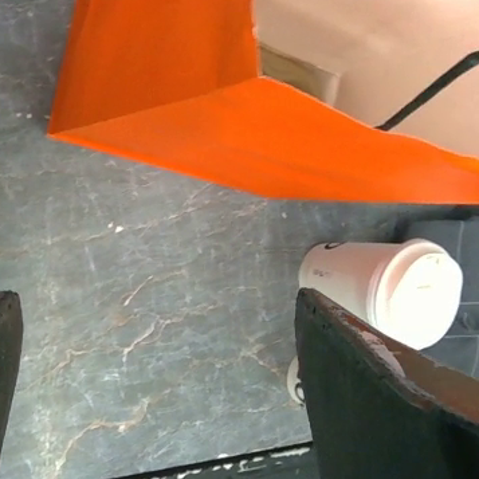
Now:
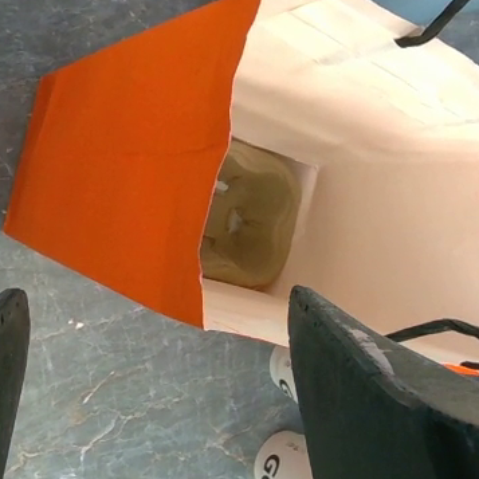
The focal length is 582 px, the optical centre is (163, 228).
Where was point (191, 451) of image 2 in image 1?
[226, 358]
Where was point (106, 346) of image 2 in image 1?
[144, 251]
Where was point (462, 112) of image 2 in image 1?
out of view
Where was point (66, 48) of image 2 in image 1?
out of view
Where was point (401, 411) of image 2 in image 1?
on the gripper
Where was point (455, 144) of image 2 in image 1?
[470, 11]
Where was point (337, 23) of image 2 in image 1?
out of view
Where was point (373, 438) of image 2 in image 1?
on the gripper
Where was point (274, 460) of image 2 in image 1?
hidden
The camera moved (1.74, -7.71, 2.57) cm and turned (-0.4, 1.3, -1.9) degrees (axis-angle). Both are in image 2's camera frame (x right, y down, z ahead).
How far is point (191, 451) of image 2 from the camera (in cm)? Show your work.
In image 1: (226, 358)
Lens distortion: small
Corrected for the turn = (226, 358) rotated by (0.4, -1.3, 1.9) degrees = (208, 355)
Shift in y = 355 - 451 = -96 px
Pixels from centre = 355 - 228 = 127 px
Depth = (focal length × move down - pixels from centre × move ahead) / shift = (582 × (-7.71) - 127 × 2.57) / (-96) = (-4487.22 - 326.39) / (-96) = -4813.61 / (-96) = 50.1 cm
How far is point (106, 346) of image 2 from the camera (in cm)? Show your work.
In image 1: (144, 251)
Lens distortion: small
Corrected for the turn = (144, 251) rotated by (0.4, -1.3, 1.9) degrees = (130, 246)
Shift in y = 246 - 346 = -100 px
Pixels from centre = 246 - 228 = 18 px
Depth = (focal length × move down - pixels from centre × move ahead) / shift = (582 × (-7.71) - 18 × 2.57) / (-100) = (-4487.22 - 46.26) / (-100) = -4533.48 / (-100) = 45.3 cm
